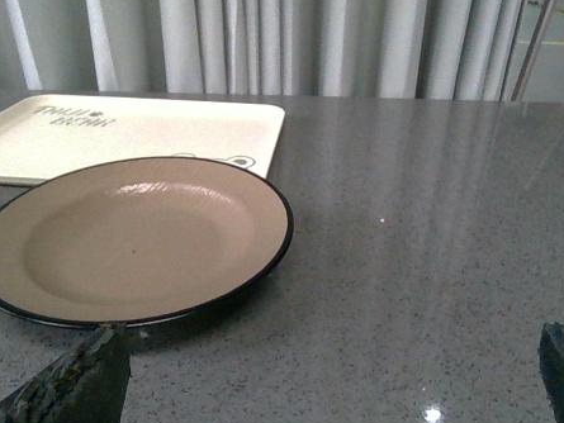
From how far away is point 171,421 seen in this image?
272mm

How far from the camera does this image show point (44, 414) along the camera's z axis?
71 mm

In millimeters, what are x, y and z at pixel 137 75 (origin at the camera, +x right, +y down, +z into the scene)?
(-233, -219, 817)

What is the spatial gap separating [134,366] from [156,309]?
45 mm

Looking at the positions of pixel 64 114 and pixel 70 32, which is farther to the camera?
pixel 70 32

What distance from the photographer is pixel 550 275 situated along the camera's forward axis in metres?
0.40

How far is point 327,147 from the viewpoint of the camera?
2.051 feet

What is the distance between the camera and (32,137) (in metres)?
0.63

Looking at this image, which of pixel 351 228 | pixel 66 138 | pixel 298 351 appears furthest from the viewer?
pixel 66 138

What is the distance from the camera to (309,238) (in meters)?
0.44

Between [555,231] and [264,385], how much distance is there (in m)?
0.32

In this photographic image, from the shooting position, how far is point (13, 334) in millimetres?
330

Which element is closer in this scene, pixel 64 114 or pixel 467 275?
pixel 467 275

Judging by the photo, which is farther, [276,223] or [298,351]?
[276,223]

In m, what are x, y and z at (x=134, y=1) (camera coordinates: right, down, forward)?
(-0.223, -0.318, 0.769)

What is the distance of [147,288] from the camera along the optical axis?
35.9cm

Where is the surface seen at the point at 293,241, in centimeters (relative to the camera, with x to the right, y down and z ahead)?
(1.0, 2.6, 43.5)

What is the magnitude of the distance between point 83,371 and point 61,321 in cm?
21.6

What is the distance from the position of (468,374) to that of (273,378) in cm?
11.9

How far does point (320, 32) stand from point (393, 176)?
34.4 cm

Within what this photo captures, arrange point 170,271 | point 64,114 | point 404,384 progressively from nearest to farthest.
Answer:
point 404,384
point 170,271
point 64,114

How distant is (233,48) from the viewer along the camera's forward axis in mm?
774

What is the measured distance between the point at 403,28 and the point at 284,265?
51.3 centimetres
